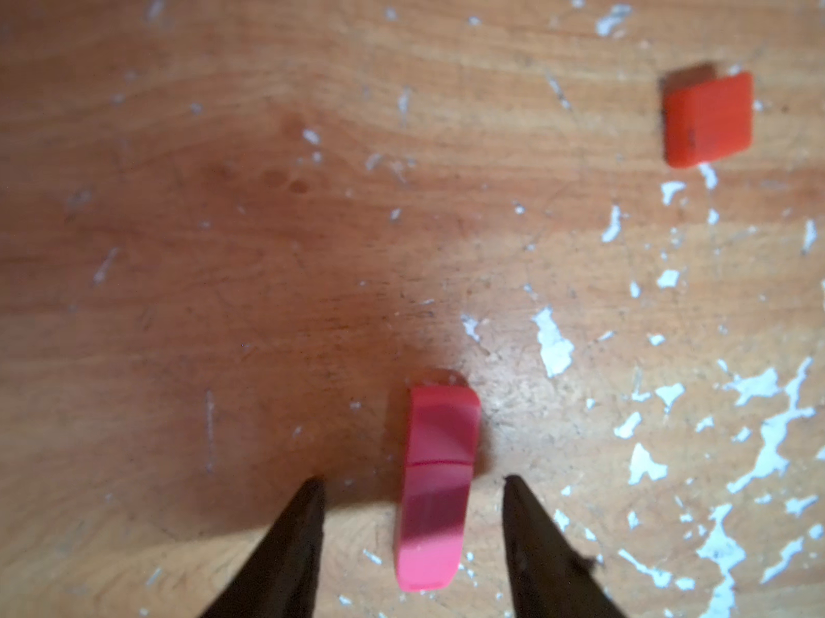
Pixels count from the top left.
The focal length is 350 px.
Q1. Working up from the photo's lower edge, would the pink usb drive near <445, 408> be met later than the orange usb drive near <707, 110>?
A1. no

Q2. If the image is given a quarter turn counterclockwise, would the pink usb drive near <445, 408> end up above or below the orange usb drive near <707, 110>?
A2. below

